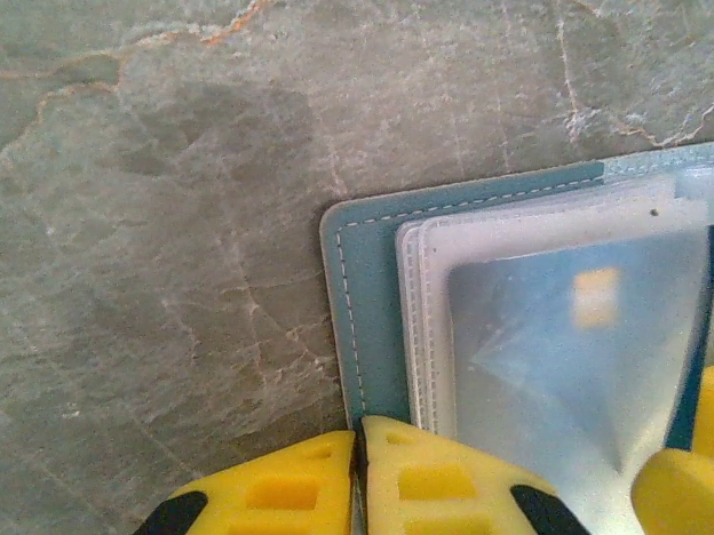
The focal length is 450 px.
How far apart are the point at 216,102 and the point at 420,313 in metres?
0.05

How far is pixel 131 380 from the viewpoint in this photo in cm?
7.9

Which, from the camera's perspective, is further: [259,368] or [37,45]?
[259,368]

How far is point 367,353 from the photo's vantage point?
89mm

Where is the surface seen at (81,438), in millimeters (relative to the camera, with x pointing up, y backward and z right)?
(-30, -79, -49)

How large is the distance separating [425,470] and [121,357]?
0.179 ft

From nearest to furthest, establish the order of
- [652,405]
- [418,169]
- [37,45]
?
[37,45] < [418,169] < [652,405]

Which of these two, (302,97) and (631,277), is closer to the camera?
(302,97)

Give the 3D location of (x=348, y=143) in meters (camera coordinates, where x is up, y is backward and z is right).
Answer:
(0.022, -0.080, -0.002)

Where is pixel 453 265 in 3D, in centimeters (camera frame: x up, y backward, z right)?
(0.0, -8.4, 1.8)

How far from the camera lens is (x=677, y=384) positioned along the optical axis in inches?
4.25

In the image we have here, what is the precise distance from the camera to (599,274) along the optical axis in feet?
0.31

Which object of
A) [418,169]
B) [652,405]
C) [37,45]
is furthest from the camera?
[652,405]

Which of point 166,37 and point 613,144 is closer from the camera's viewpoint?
point 166,37

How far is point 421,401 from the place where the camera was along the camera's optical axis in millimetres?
91

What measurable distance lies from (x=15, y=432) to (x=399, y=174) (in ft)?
0.27

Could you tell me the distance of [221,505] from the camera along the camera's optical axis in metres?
0.06

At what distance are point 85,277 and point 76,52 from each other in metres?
0.03

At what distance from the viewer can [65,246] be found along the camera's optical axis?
71 millimetres

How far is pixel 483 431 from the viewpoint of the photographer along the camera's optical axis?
0.311 feet

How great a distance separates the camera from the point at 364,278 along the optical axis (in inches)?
3.35

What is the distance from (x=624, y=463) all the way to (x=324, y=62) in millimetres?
111
